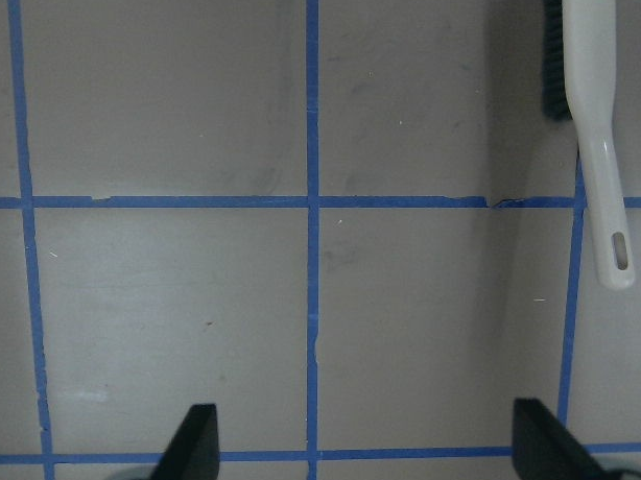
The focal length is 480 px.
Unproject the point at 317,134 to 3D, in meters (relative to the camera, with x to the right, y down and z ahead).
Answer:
(-0.002, -0.091, 0.413)

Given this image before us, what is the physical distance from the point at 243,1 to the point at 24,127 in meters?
0.21

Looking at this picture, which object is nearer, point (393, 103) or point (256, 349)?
point (393, 103)

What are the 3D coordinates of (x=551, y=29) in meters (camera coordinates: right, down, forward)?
(0.197, -0.179, 0.403)

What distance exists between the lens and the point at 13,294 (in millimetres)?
429

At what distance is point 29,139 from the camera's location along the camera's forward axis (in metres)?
0.41

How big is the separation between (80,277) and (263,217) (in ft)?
0.55

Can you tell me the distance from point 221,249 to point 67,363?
17.5 centimetres

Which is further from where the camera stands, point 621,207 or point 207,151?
point 207,151

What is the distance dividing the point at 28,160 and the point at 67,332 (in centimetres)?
15.3

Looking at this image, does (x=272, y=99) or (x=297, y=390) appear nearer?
(x=272, y=99)

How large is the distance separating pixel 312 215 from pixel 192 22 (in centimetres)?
18.8

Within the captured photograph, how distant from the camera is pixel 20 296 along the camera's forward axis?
42.9cm

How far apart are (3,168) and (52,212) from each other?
5.3 cm

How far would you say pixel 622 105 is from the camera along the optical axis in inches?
16.32

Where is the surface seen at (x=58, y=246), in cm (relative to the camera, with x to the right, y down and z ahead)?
(-22.7, 0.6, 42.3)

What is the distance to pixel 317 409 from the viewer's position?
1.483ft

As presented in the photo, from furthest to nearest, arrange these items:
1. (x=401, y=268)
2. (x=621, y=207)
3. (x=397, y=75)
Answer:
1. (x=401, y=268)
2. (x=397, y=75)
3. (x=621, y=207)

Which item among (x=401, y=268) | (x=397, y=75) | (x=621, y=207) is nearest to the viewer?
(x=621, y=207)

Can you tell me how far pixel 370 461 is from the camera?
0.46 metres

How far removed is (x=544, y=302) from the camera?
0.44 m

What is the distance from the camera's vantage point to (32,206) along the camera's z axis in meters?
0.42

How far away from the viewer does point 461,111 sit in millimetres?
413
